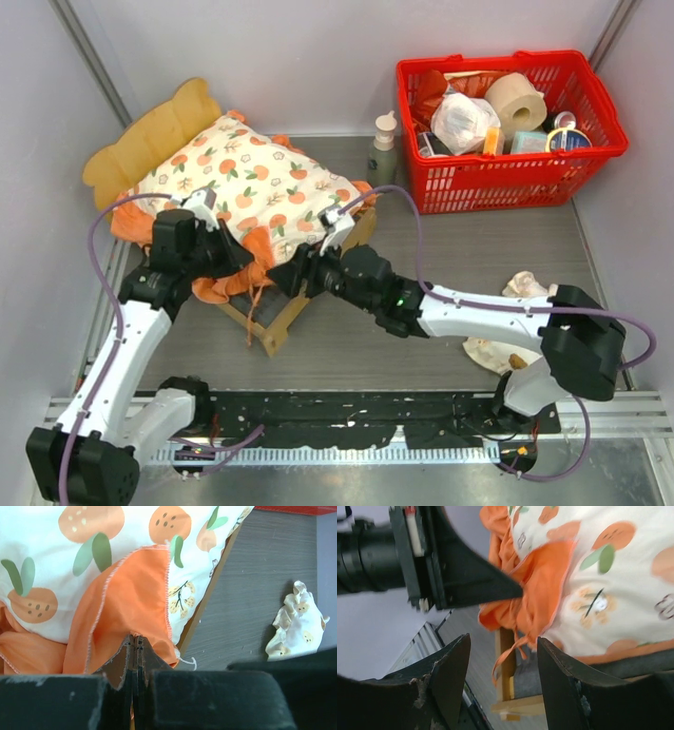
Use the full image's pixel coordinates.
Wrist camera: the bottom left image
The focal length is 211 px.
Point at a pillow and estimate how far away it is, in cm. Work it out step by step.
Pixel: (296, 625)
Opposite edges: (276, 616), (322, 638)
Size in the image = √((322 - 276)² + (638 - 616)²) = 51 px
Real size ≈ 12.6 cm
Depth = focal length × real size / size in the image = 211 × 12.6 / 51 = 52.1 cm
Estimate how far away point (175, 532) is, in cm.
17.6
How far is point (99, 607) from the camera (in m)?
0.144
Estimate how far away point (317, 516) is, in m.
0.653
